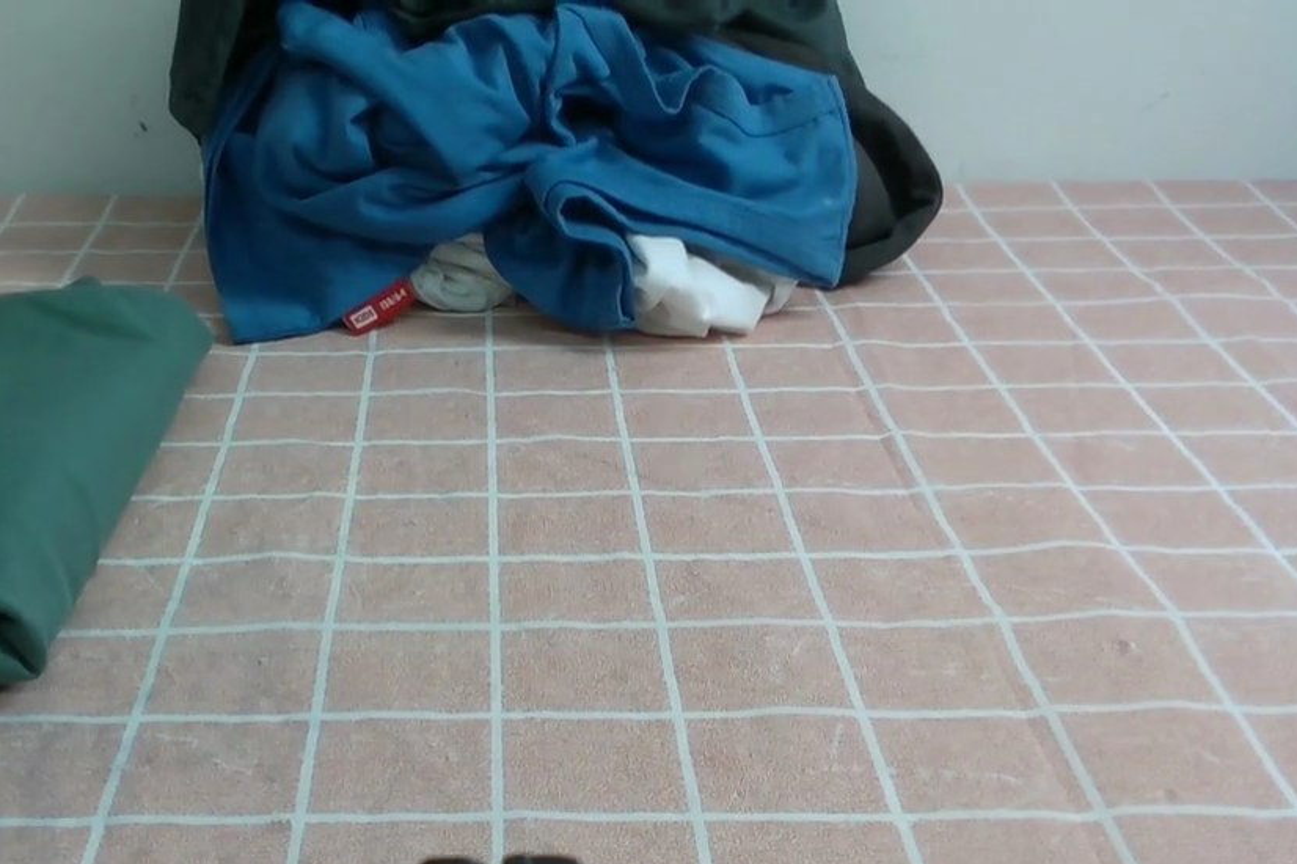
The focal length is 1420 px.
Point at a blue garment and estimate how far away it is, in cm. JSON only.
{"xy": [555, 135], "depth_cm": 58.0}
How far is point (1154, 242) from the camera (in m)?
0.677
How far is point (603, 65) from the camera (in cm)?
57.2
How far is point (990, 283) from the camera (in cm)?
64.1
